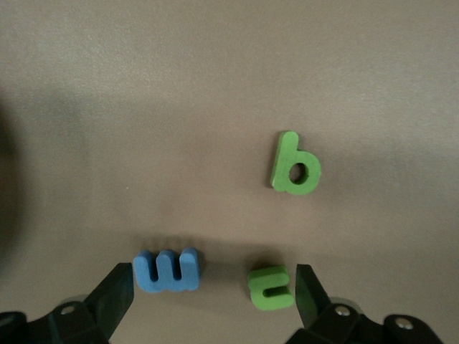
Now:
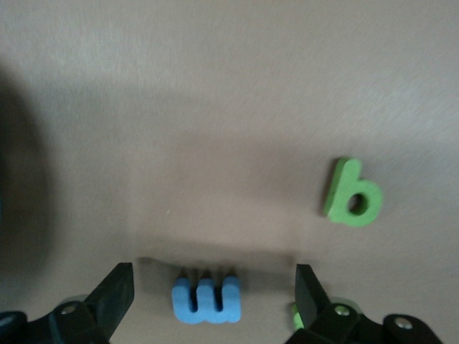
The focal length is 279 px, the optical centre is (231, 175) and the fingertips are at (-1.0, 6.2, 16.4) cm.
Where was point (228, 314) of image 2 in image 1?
[187, 283]
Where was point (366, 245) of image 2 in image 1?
[309, 212]
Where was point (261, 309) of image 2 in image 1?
[220, 279]
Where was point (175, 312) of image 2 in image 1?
[137, 281]
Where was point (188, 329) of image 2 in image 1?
[150, 298]
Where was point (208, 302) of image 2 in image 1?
[167, 271]
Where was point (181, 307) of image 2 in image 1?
[143, 277]
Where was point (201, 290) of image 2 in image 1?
[160, 260]
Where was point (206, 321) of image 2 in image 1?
[166, 290]
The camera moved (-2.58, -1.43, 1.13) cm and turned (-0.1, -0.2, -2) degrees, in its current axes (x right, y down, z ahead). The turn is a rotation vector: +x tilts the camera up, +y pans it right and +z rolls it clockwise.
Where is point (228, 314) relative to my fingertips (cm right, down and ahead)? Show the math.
In image 1: (187, 283)
Lens distortion: small
Corrected for the turn = (187, 283) rotated by (0.1, 0.2, 2) degrees = (184, 281)
Disparity in x = 184 - 228 = -44 px
Pixels from centre = 184 - 231 = -47 px
Depth = (focal length * move right - pixels from centre * move ahead) / disparity = (279 * (-2.58) - (-47) * 1.13) / (-44) = (-719.82 - (-53.11)) / (-44) = -666.71 / (-44) = 15.2 cm
Right of the camera = (x - centre x) * depth / focal length = (228 - 231) * 15.2 / 279 = -0.2 cm
Down from the camera = (y - centre y) * depth / focal length = (314 - 175) * 15.2 / 279 = 7.6 cm
From the fingertips = (right, down, depth) - fingertips = (-0.2, 7.6, 15.2) - (-1.0, 6.2, 16.4) = (0.8, 1.4, -1.2) cm
Between the fingers? maybe
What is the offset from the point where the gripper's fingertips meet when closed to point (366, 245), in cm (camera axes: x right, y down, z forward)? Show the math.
In image 1: (309, 212)
Lens distortion: small
Corrected for the turn = (309, 212) rotated by (0.1, 0.2, 2) degrees = (309, 214)
Disparity in x = 309 - 366 = -57 px
Pixels from centre = 309 - 231 = 78 px
Depth = (focal length * move right - pixels from centre * move ahead) / disparity = (279 * (-2.58) - 78 * 1.13) / (-57) = (-719.82 - 88.14) / (-57) = -807.96 / (-57) = 14.2 cm
Right of the camera = (x - centre x) * depth / focal length = (366 - 231) * 14.2 / 279 = 6.9 cm
Down from the camera = (y - centre y) * depth / focal length = (245 - 175) * 14.2 / 279 = 3.6 cm
From the fingertips = (right, down, depth) - fingertips = (6.9, 3.6, 14.2) - (-1.0, 6.2, 16.4) = (7.9, -2.6, -2.2) cm
Between the fingers? no
